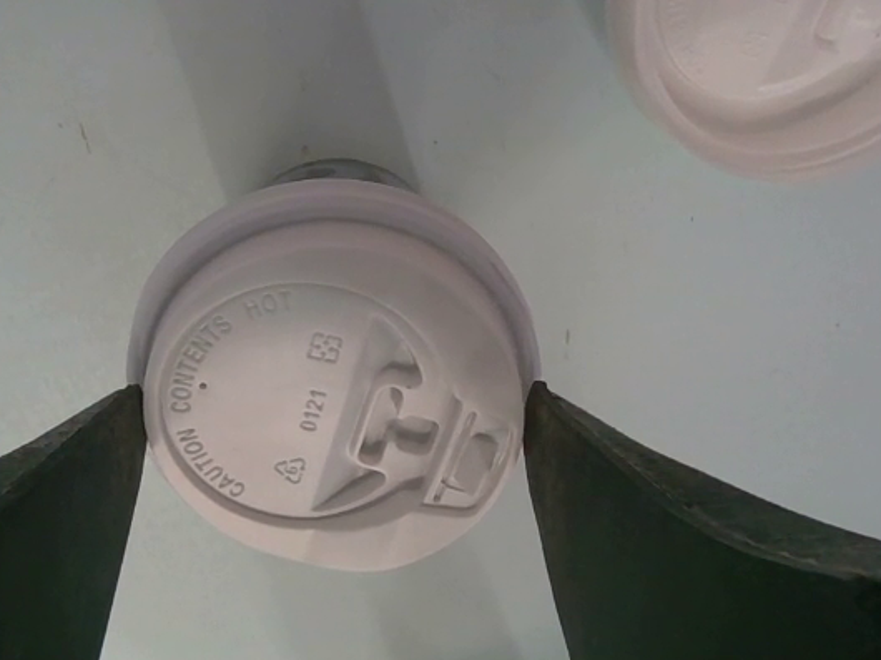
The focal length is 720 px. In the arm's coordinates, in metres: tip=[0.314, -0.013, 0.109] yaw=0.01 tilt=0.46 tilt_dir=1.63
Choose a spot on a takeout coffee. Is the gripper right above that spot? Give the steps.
Takeout coffee: pixel (336, 379)
Where the gripper would land: (332, 404)
Offset right in the image ≈ 0.001 m
Offset up in the image ≈ 0.008 m
Image right, in the arm's axes = (cos(yaw), sin(yaw)) = (cos(0.01), sin(0.01)) = (1.000, 0.010)
Image up, in the arm's axes = (-sin(yaw), cos(yaw)) = (-0.010, 1.000)
Move = offset right × image right + offset up × image up = 0.001 × (1.000, 0.010) + 0.008 × (-0.010, 1.000) = (0.001, 0.008) m
Goal = tip + move = (0.314, -0.013) + (0.001, 0.008) = (0.315, -0.005) m
Distance to move = √(0.001² + 0.008²) = 0.008 m
Lined up (within 0.02 m)? 0.008 < 0.02, so yes
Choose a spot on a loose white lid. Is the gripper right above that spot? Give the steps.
Loose white lid: pixel (808, 32)
Where the gripper would land: (332, 404)
Offset right in the image ≈ 0.124 m
Offset up in the image ≈ 0.069 m
Image right, in the arm's axes = (cos(yaw), sin(yaw)) = (cos(0.01), sin(0.01)) = (1.000, 0.010)
Image up, in the arm's axes = (-sin(yaw), cos(yaw)) = (-0.010, 1.000)
Move = offset right × image right + offset up × image up = 0.124 × (1.000, 0.010) + 0.069 × (-0.010, 1.000) = (0.123, 0.070) m
Goal = tip + move = (0.314, -0.013) + (0.123, 0.070) = (0.437, 0.057) m
Distance to move = √(0.123² + 0.070²) = 0.142 m
Lined up (within 0.02 m)? 0.142 ≥ 0.02, so no
